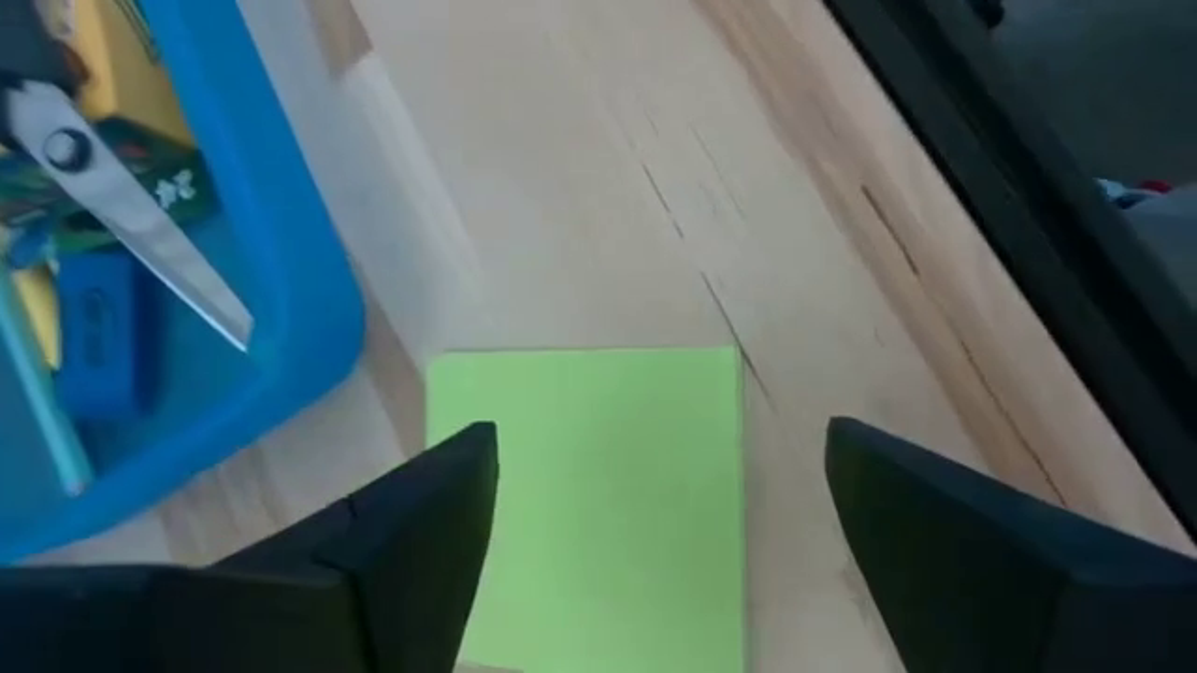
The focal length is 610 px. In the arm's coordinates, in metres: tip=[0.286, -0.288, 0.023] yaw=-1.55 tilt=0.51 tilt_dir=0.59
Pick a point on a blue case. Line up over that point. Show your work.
Blue case: pixel (214, 421)
Going straight down, the gripper lands at: (682, 438)
Error right in the image ~ -0.099 m
Error up in the image ~ 0.004 m
Image right, in the arm's axes = (cos(yaw), sin(yaw)) = (cos(-1.55), sin(-1.55)) = (0.021, -1.000)
Image up, in the arm's axes = (-sin(yaw), cos(yaw)) = (1.000, 0.021)
Move = error right * image right + error up * image up = -0.099 * (0.021, -1.000) + 0.004 * (1.000, 0.021) = (0.002, 0.099) m
Target = tip + move = (0.286, -0.288) + (0.002, 0.099) = (0.288, -0.189) m
Distance to move = sqrt(0.002**2 + 0.099**2) = 0.099 m
Lined up before moving (within 0.02 m)? 0.099 >= 0.02, so no
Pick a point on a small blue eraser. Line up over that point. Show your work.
Small blue eraser: pixel (98, 382)
Going straight down, the gripper lands at: (682, 438)
Error right in the image ~ -0.173 m
Error up in the image ~ 0.014 m
Image right, in the arm's axes = (cos(yaw), sin(yaw)) = (cos(-1.55), sin(-1.55)) = (0.021, -1.000)
Image up, in the arm's axes = (-sin(yaw), cos(yaw)) = (1.000, 0.021)
Move = error right * image right + error up * image up = -0.173 * (0.021, -1.000) + 0.014 * (1.000, 0.021) = (0.010, 0.173) m
Target = tip + move = (0.286, -0.288) + (0.010, 0.173) = (0.296, -0.115) m
Distance to move = sqrt(0.010**2 + 0.173**2) = 0.173 m
Lined up before moving (within 0.02 m)? 0.173 >= 0.02, so no
